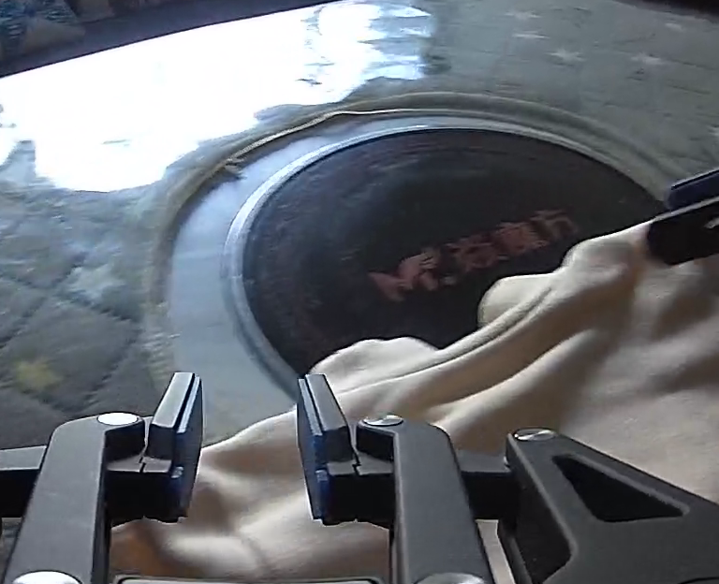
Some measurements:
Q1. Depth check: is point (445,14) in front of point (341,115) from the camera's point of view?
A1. no

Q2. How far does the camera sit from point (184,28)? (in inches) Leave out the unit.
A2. 55.4

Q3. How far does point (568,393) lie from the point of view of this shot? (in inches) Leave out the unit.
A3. 9.0

